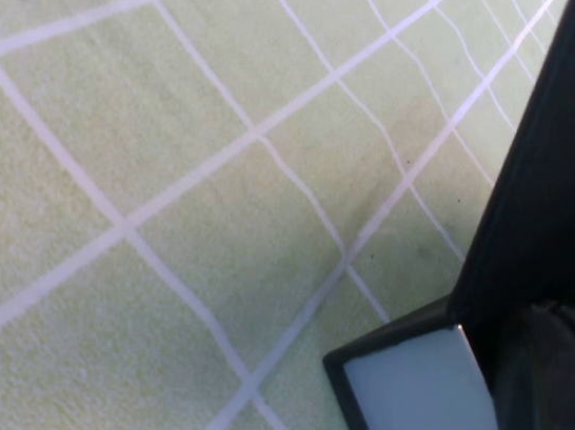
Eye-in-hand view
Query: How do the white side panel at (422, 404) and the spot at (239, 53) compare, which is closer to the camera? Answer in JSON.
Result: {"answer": "white side panel at (422, 404)"}
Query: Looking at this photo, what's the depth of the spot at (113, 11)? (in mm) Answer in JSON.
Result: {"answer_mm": 141}
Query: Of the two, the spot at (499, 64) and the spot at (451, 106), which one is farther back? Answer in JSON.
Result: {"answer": "spot at (499, 64)"}
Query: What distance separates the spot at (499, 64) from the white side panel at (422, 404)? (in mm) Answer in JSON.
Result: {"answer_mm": 206}
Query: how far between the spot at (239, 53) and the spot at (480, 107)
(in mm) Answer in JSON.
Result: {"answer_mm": 127}
